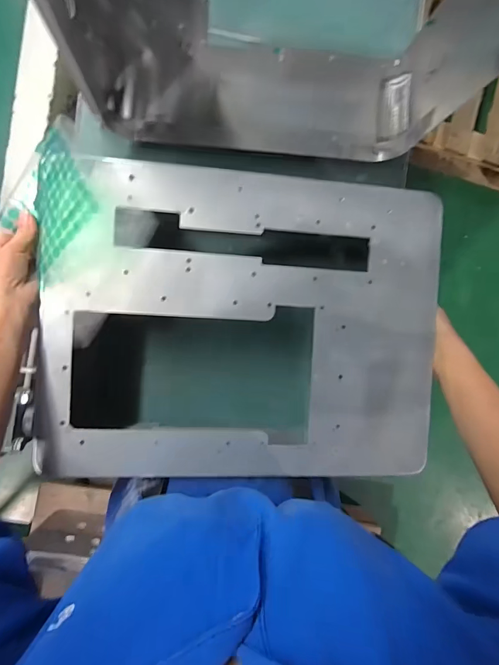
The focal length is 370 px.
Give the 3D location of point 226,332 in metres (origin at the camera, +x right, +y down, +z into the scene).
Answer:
(-0.033, 0.000, 0.537)

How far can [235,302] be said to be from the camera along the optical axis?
0.427 m

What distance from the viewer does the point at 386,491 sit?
1394mm

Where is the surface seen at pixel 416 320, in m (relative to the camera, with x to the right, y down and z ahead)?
(0.202, -0.015, 0.454)

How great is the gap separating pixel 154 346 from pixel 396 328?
12.75 inches

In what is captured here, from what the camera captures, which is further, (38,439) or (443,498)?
(443,498)

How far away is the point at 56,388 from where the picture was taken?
40.0cm

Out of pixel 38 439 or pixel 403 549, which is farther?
pixel 403 549

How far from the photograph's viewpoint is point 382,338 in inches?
17.65

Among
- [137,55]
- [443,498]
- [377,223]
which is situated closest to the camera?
[377,223]

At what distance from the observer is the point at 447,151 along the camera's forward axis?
1.246 m

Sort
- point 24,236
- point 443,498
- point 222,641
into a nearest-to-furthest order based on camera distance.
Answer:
point 222,641
point 24,236
point 443,498

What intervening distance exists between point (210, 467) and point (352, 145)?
19.33 inches

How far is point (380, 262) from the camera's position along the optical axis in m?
0.445

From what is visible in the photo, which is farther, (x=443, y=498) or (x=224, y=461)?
(x=443, y=498)

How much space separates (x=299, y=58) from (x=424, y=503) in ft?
4.561

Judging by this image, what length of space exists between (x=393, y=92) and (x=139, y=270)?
49.4 centimetres

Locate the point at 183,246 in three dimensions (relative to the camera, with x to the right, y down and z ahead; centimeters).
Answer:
(-8.8, -11.4, 49.5)

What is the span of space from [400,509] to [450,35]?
139.6 centimetres

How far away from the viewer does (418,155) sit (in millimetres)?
1354

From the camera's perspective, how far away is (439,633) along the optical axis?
219 mm

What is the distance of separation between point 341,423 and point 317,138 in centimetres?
41.4

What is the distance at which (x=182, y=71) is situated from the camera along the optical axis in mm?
541
